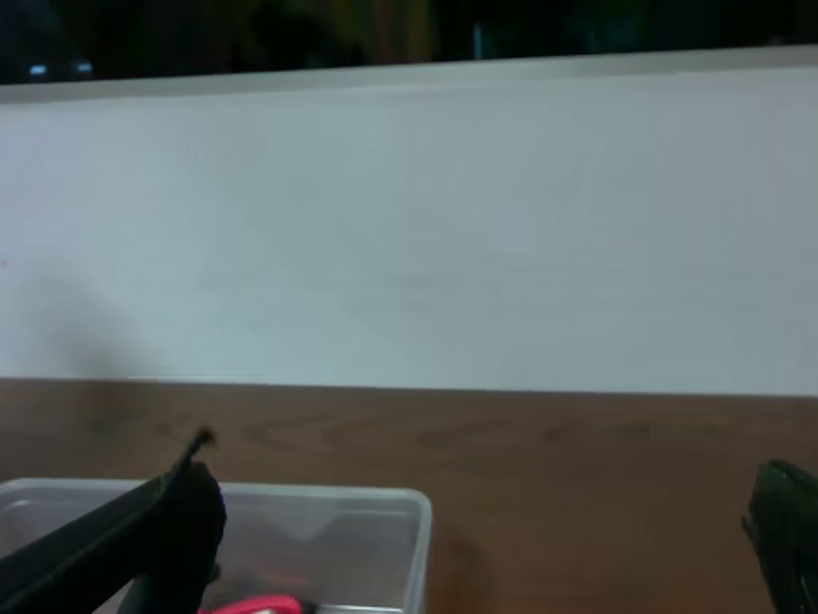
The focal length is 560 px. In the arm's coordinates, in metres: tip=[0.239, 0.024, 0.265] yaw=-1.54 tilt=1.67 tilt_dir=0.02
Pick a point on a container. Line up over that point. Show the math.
Container: pixel (324, 544)
Going straight down, the gripper lands: below the image
Gap right in the image ≈ -0.123 m
Gap up in the image ≈ 0.226 m
Image right, in the arm's axes = (cos(yaw), sin(yaw)) = (cos(-1.54), sin(-1.54)) = (0.031, -1.000)
Image up, in the arm's axes = (-sin(yaw), cos(yaw)) = (1.000, 0.031)
Move = gap right × image right + gap up × image up = -0.123 × (0.031, -1.000) + 0.226 × (1.000, 0.031) = (0.222, 0.130) m
Target = tip + move = (0.239, 0.024) + (0.222, 0.130) = (0.461, 0.154) m
Length of the move = √(0.222² + 0.130²) = 0.257 m
Lined up before the move (within 0.02 m)? 0.257 ≥ 0.02, so no
